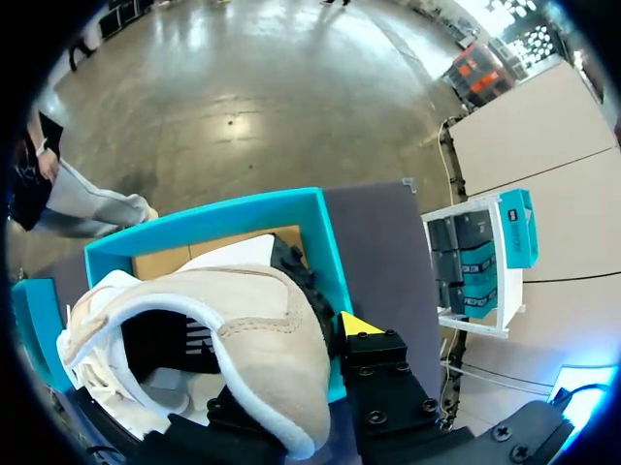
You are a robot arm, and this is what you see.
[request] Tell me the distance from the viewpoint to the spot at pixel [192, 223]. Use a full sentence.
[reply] In this image, the depth of the spot at pixel [192, 223] is roughly 22.2 centimetres.
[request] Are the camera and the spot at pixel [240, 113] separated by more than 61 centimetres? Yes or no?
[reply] yes
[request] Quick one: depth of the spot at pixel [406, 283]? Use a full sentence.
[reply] The photo places the spot at pixel [406, 283] at a depth of 45.2 centimetres.
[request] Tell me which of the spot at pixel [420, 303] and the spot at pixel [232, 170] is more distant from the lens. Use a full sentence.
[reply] Comparing the spot at pixel [420, 303] with the spot at pixel [232, 170], the object at greater depth is the spot at pixel [232, 170].
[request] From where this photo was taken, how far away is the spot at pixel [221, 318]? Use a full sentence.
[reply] The spot at pixel [221, 318] has a depth from the camera of 6.0 centimetres.
